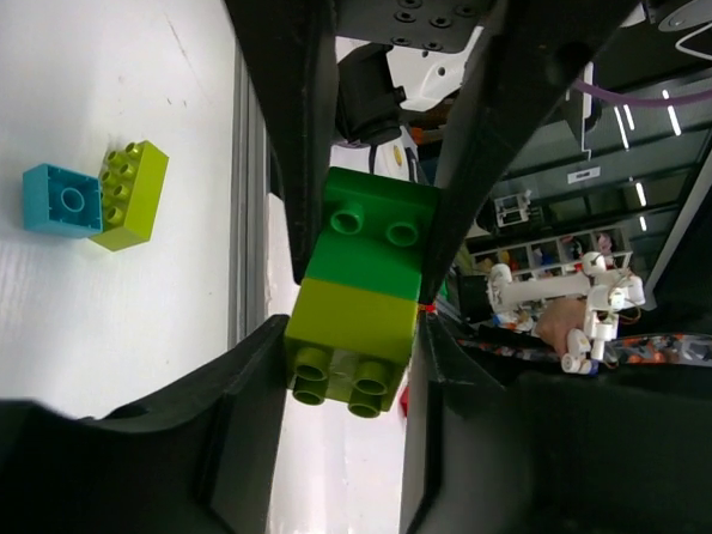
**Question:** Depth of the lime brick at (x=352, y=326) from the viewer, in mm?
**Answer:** I'd say 121 millimeters.

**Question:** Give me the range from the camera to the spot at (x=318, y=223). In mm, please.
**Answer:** It's about 132 millimeters away.

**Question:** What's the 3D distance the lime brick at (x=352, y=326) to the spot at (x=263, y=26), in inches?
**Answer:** roughly 2.8 inches

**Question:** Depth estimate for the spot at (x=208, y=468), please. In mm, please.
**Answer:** It's about 73 millimeters away.

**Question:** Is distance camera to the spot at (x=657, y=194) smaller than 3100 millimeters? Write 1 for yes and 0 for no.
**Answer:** 0

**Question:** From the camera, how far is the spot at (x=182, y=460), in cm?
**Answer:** I'd estimate 6.2 centimeters.

